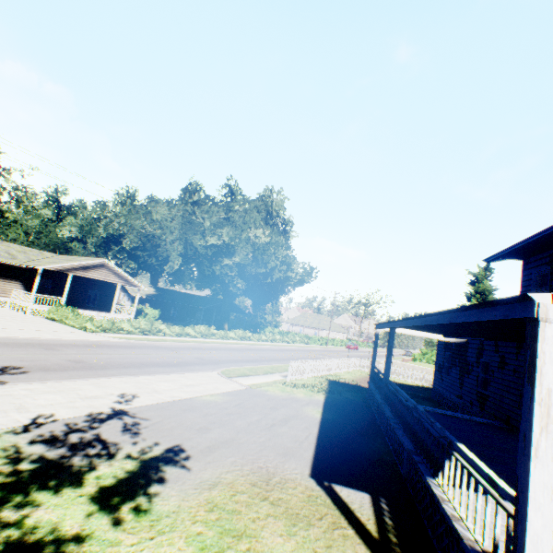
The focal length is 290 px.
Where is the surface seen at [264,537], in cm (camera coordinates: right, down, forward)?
(-19, 436, 483)

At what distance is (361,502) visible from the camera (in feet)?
20.8

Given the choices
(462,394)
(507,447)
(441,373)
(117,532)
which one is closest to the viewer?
(117,532)

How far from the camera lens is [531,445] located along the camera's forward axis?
315cm

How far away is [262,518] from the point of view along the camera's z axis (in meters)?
5.30

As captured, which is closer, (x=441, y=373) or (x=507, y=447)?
(x=507, y=447)

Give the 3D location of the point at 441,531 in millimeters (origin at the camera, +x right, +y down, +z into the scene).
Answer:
(2972, 4608, 5184)

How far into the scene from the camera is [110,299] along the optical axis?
3773cm

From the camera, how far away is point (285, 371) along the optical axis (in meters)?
20.9

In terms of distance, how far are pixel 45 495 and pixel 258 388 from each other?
1071 cm

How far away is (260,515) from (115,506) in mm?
2521

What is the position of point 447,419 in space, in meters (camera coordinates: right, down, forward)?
(6.72, 5.65, 11.37)

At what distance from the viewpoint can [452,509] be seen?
15.7 feet

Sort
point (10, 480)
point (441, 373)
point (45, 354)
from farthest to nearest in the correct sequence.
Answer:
1. point (441, 373)
2. point (45, 354)
3. point (10, 480)

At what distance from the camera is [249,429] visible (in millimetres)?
9355

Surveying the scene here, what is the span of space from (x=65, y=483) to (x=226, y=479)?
2.99 meters

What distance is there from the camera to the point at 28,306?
2721 centimetres

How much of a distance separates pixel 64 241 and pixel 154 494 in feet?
285

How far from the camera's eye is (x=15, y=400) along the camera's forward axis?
27.5 feet

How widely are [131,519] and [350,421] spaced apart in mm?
9396

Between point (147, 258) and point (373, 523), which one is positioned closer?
point (373, 523)

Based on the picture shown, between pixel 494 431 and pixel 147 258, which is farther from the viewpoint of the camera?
pixel 147 258

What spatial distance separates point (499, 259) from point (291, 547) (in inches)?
549
